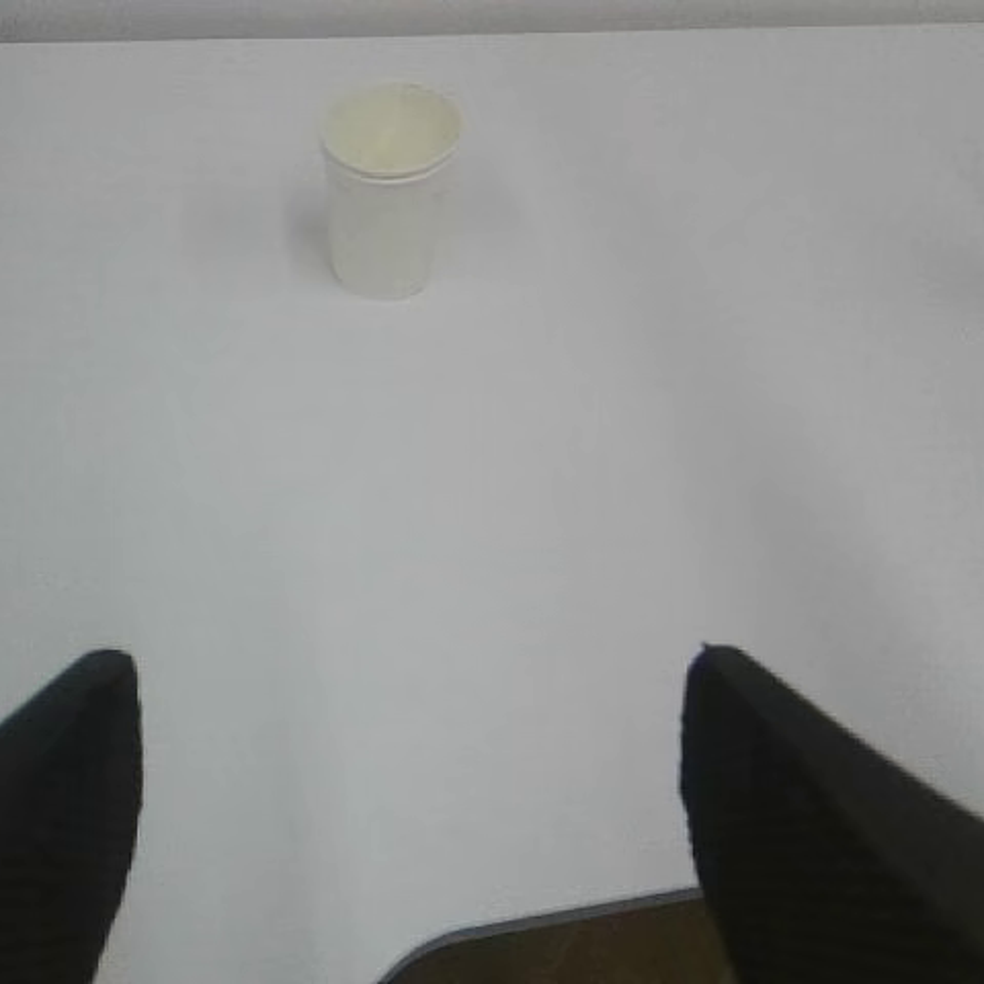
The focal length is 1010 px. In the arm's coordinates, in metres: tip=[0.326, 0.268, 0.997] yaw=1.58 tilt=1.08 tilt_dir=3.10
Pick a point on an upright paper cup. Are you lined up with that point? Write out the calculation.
Upright paper cup: at (392, 189)
Where the gripper would land if lowered vertically: below the image
Error right in the image ≈ 0.008 m
Error up in the image ≈ 0.342 m
Image right, in the arm's axes = (cos(yaw), sin(yaw)) = (cos(1.58), sin(1.58)) = (-0.009, 1.000)
Image up, in the arm's axes = (-sin(yaw), cos(yaw)) = (-1.000, -0.009)
Move = error right * image right + error up * image up = 0.008 * (-0.009, 1.000) + 0.342 * (-1.000, -0.009) = (-0.342, 0.005) m
Target = tip + move = (0.326, 0.268) + (-0.342, 0.005) = (-0.016, 0.273) m
Length of the move = sqrt((-0.342)^2 + 0.005^2) = 0.342 m
Lined up (within 0.02 m)? 0.342 >= 0.02, so no
